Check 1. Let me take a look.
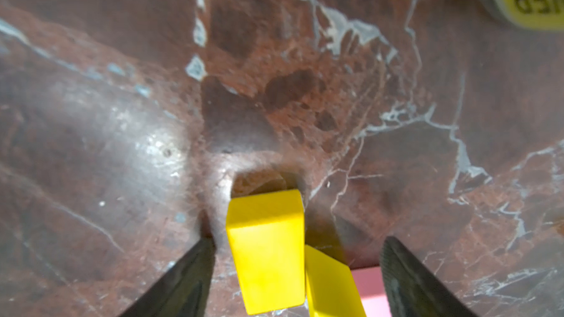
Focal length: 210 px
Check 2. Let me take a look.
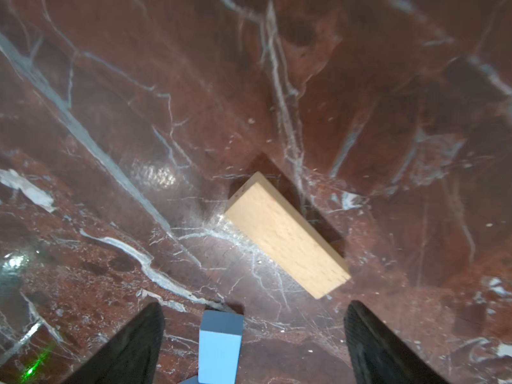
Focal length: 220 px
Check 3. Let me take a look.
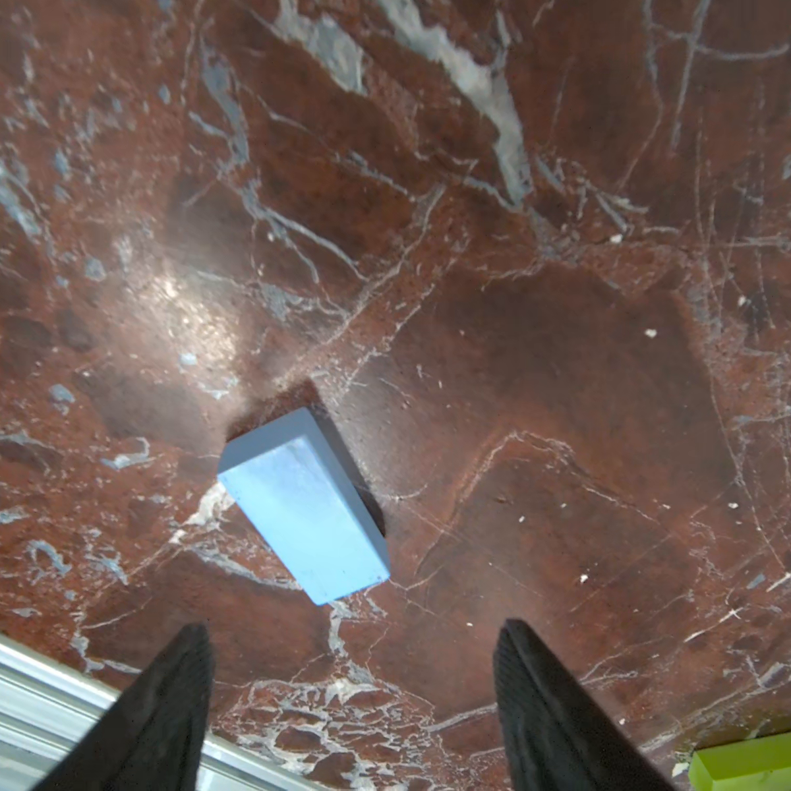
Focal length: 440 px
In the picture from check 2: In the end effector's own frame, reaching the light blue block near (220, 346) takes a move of one inch left, three inches down and one inch forward.
